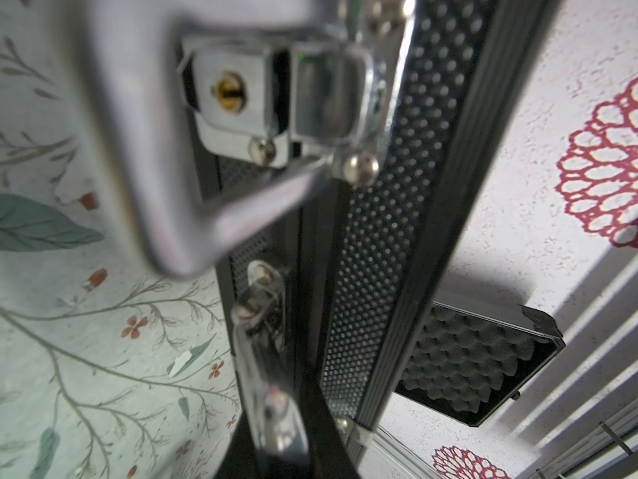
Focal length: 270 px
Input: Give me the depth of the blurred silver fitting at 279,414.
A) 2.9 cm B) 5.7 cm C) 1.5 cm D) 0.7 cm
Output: B
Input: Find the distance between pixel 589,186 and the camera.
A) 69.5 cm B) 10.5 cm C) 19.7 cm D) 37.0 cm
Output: D
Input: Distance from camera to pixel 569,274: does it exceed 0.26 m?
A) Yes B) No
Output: A
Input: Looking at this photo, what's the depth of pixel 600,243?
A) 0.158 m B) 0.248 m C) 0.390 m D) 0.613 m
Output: C
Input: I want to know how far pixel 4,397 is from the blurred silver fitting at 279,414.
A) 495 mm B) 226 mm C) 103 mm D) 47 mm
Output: C
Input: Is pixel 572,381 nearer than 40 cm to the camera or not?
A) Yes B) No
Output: B
